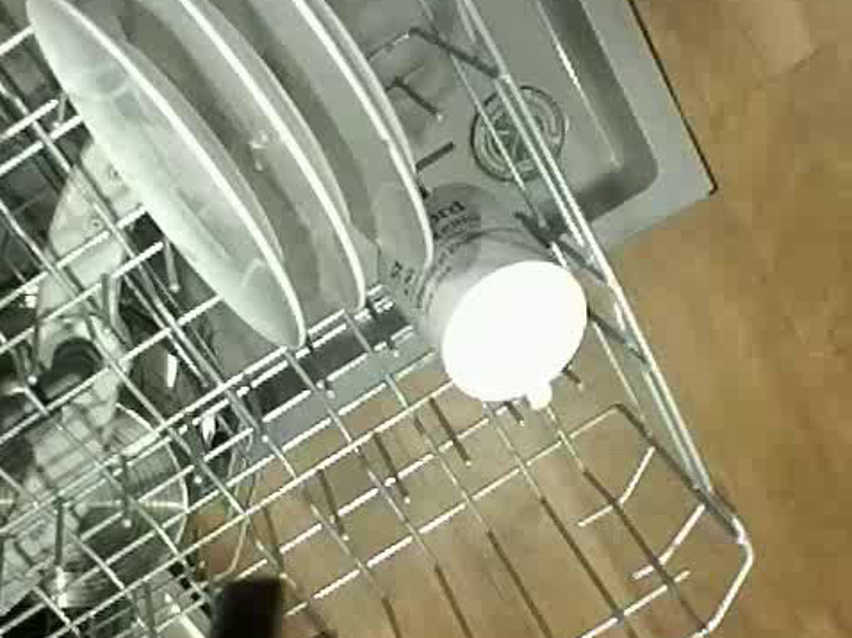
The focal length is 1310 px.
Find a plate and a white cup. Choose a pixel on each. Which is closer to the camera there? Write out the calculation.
Plate: pixel (177, 31), depth ≈ 55.6 cm
White cup: pixel (494, 302), depth ≈ 65.3 cm
Compare the depths: 55.6 < 65.3
Closer to the camera: plate
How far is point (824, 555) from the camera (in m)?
1.602
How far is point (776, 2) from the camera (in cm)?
132.4
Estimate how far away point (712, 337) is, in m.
1.463
